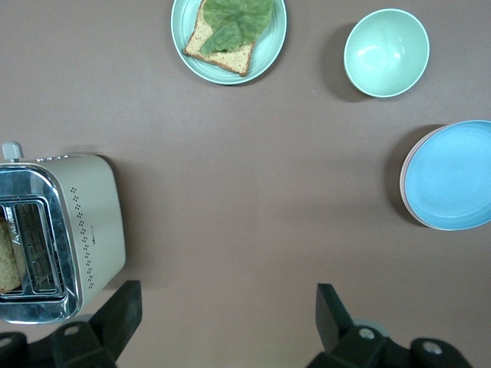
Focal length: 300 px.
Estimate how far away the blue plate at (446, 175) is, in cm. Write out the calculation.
True size ≈ 18.8 cm
Opposite edges: (445, 126), (445, 229)
Size in the image = 229 − 126 = 103 px
Depth = focal length × true size / size in the image = 300 × 18.8 / 103 = 54.8 cm
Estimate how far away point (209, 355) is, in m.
0.65
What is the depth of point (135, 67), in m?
0.55
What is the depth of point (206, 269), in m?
0.62
